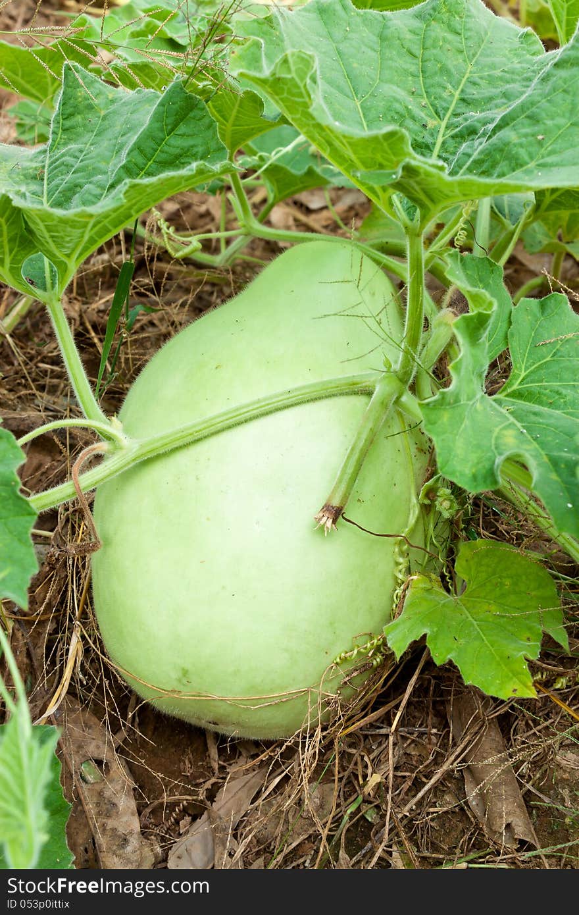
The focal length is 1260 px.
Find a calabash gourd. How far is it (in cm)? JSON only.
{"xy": [254, 508], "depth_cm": 69.2}
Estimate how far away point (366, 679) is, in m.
0.741
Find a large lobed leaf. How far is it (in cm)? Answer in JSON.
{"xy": [484, 617], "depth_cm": 70.7}
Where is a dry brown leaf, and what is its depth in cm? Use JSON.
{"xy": [104, 790], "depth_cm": 75.2}
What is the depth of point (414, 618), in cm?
69.2
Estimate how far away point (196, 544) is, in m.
0.698
